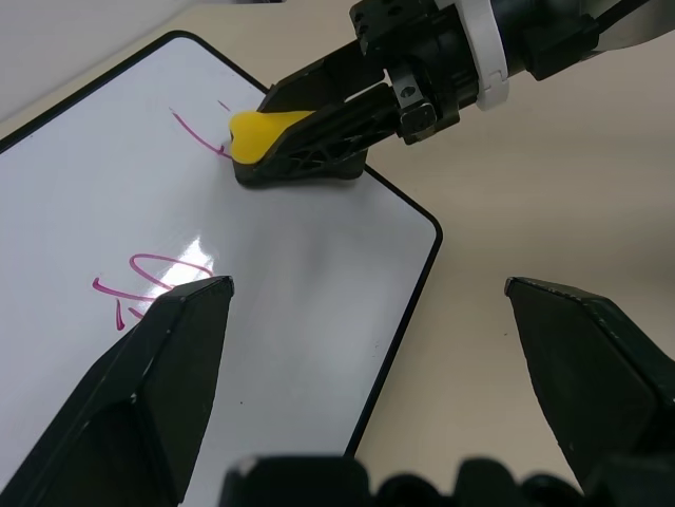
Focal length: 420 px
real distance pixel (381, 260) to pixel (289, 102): 4 inches
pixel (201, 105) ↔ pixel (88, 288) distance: 4 inches
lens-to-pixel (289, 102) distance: 8 inches
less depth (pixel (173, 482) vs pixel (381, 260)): pixel (173, 482)
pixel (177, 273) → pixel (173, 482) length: 5 inches
